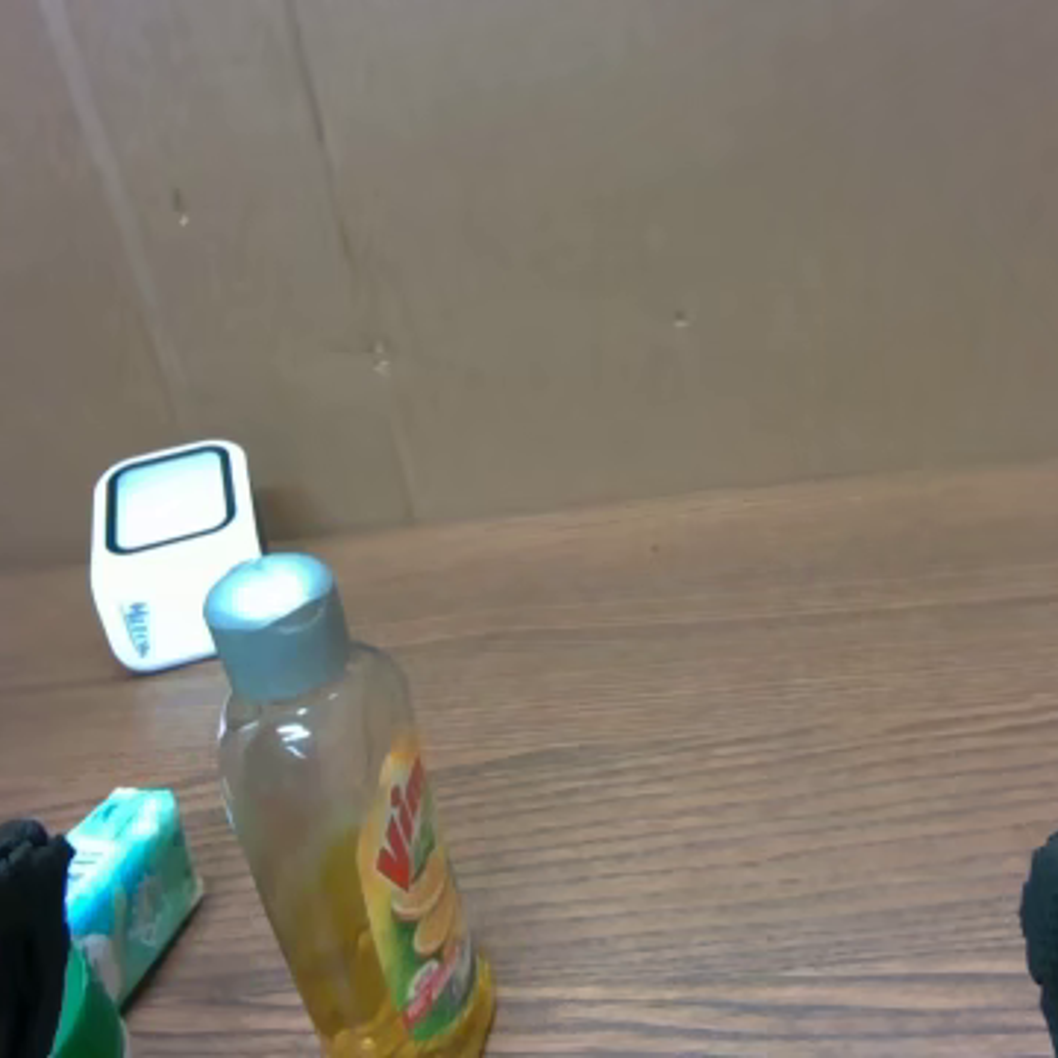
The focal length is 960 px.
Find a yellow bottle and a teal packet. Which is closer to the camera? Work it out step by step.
Yellow bottle: at (321, 750), depth ≈ 22.8 cm
Teal packet: at (130, 894), depth ≈ 32.0 cm
Compare the depths: 22.8 < 32.0
Closer to the camera: yellow bottle
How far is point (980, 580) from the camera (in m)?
0.484
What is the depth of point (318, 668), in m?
0.226
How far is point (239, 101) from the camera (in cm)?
55.3
